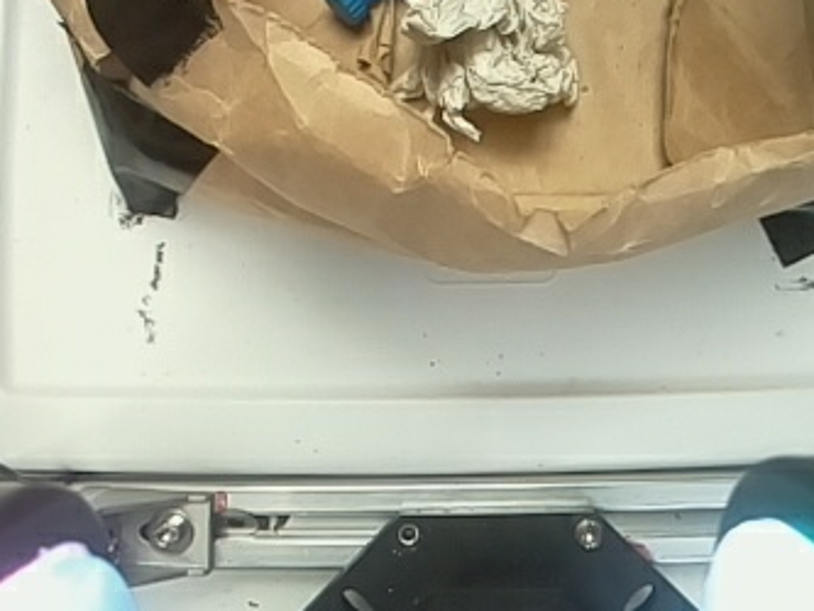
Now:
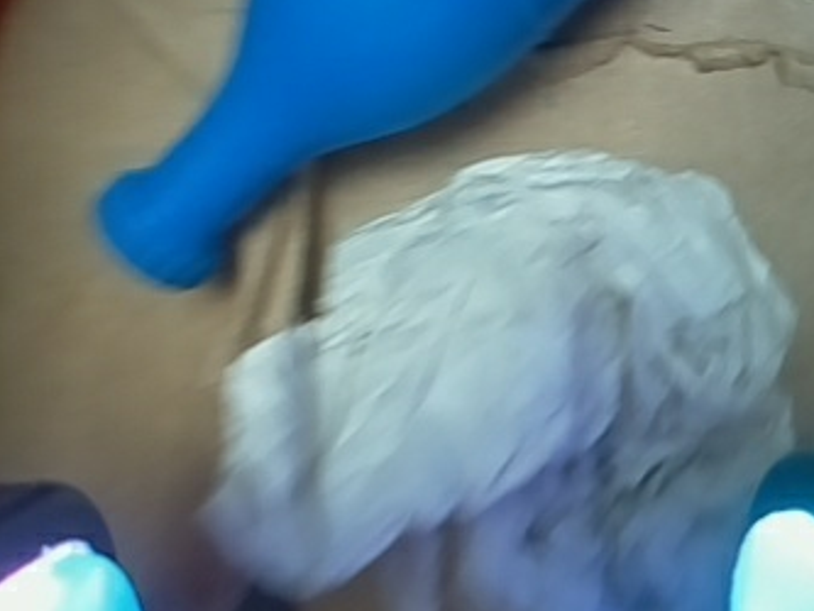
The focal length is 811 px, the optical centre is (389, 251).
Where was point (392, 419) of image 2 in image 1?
[455, 10]
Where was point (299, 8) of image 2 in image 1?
out of view
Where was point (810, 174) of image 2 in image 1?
out of view
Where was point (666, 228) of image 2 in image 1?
out of view
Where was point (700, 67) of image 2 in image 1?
out of view
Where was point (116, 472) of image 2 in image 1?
hidden
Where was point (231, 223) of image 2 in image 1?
out of view
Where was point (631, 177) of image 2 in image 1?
out of view
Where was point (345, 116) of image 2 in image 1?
out of view
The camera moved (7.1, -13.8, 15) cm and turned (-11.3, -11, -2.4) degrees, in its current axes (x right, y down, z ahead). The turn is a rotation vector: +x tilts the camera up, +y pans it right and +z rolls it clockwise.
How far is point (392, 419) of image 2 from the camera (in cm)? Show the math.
Match in image 1: (455, 10)
Lens distortion: small
With the camera's turn undone = (455, 10) rotated by (11.3, 11, 2.4) degrees = (645, -184)
Parallax in y = -184 - 419 = -603 px
Pixels from centre = -184 - 251 = -435 px
Depth = (focal length * move down - pixels from centre * move ahead) / parallax = (811 * (-13.8) - (-435) * 15) / (-603) = (-11191.8 - (-6525)) / (-603) = -4666.8 / (-603) = 7.7 cm
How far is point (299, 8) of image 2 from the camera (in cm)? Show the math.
Match in image 1: out of view, so can't triangulate
Estimated depth ~ 9.0 cm
